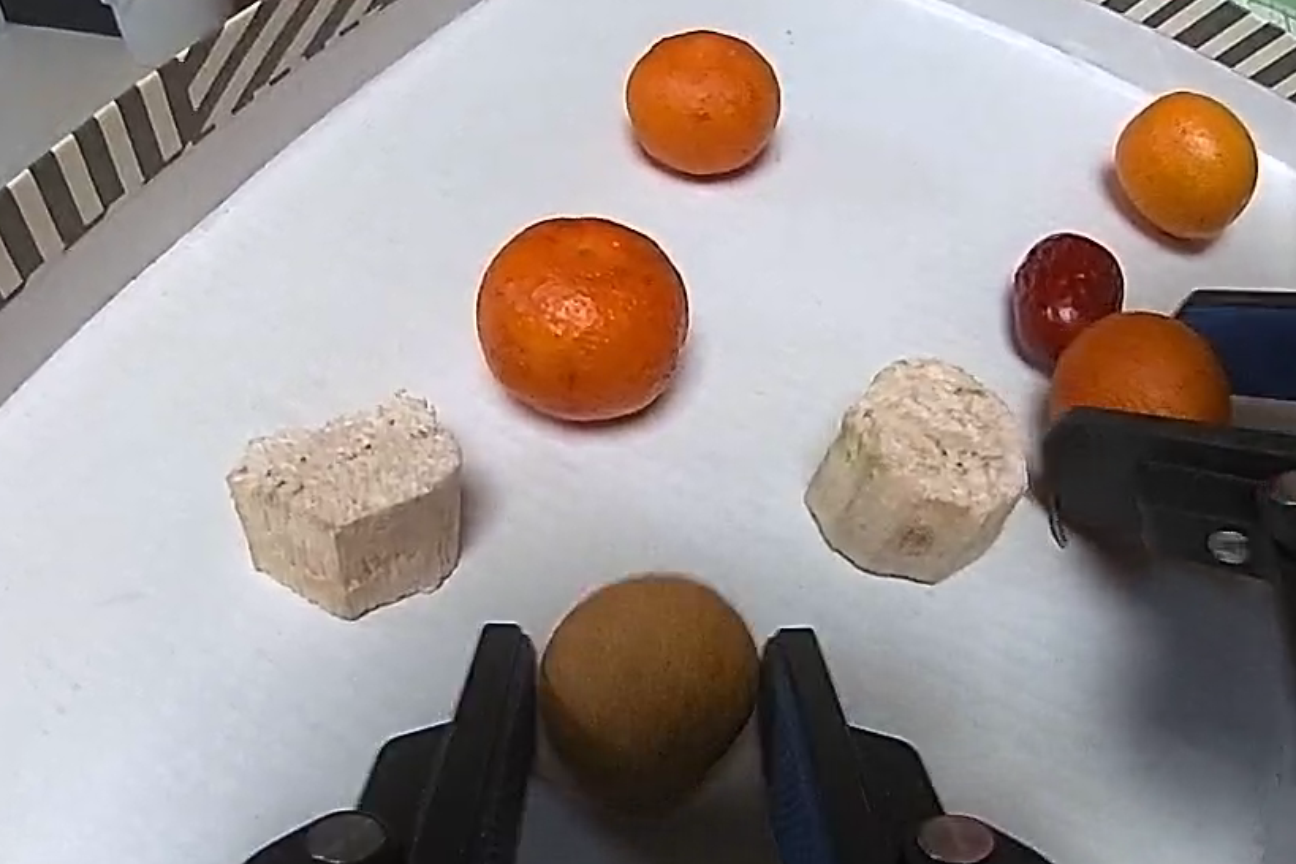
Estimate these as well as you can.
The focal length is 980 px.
[request] Moving the tray near <16, 662> toward the brown round fruit near <649, 676>: is that a move to the left or to the right in this view?
[reply] right
[request] From what you can see, is the brown round fruit near <649, 676> too wide to fit between fingers opened to 6 cm? Answer yes or no.
[reply] no
